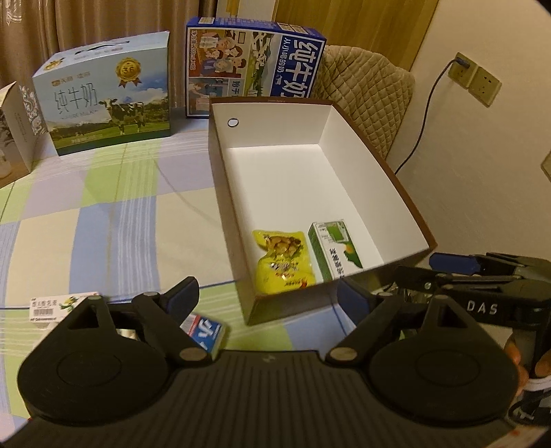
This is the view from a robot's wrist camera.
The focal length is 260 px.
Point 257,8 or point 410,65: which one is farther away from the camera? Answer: point 410,65
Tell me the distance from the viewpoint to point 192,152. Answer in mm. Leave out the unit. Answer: 474
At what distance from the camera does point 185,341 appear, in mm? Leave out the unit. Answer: 66
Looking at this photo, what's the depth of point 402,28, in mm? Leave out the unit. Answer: 525
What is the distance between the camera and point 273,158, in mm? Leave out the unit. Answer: 499
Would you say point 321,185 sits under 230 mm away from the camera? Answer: No.
